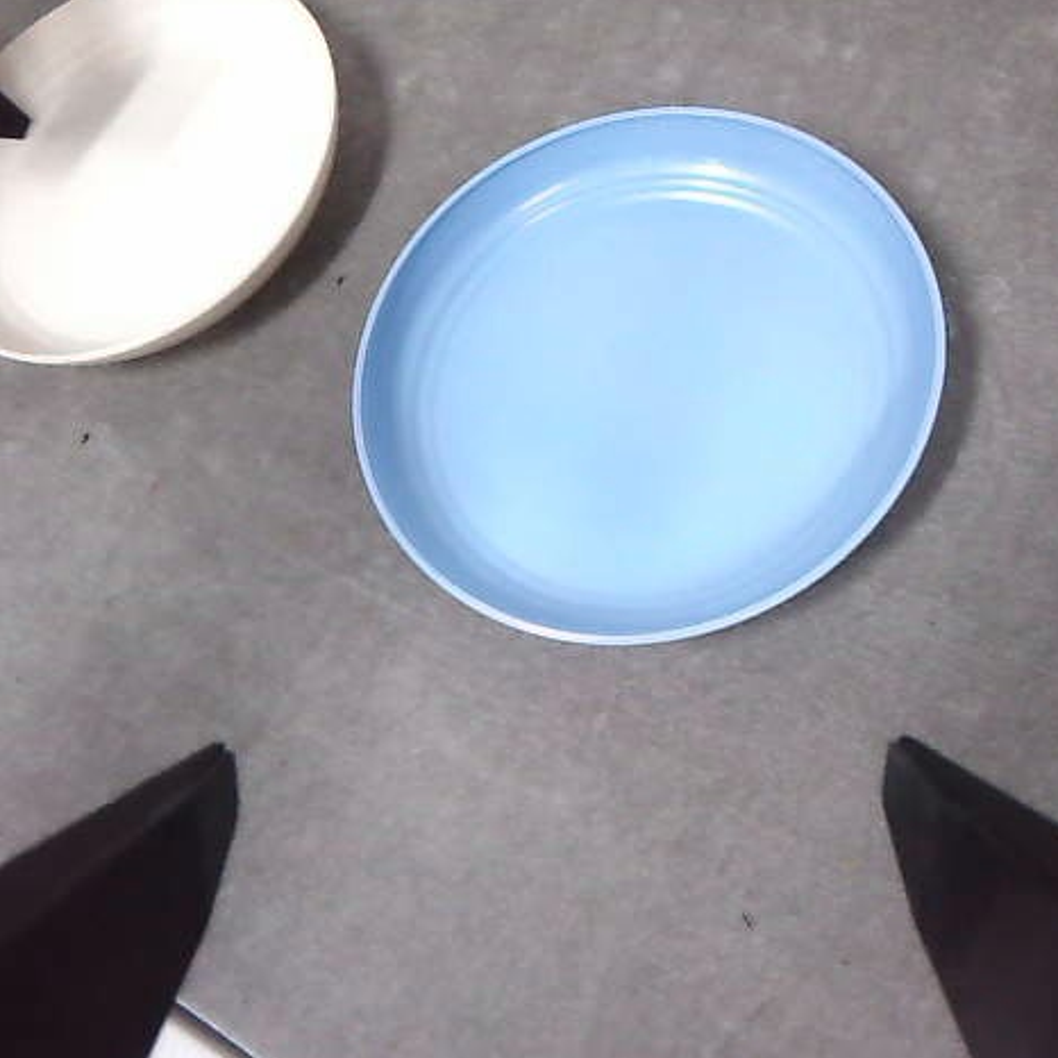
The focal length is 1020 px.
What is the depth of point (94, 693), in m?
0.38
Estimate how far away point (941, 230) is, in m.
0.36
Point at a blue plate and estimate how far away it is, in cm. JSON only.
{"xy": [650, 371], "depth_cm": 36.2}
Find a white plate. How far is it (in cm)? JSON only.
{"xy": [85, 241], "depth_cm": 44.1}
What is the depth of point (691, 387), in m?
0.36
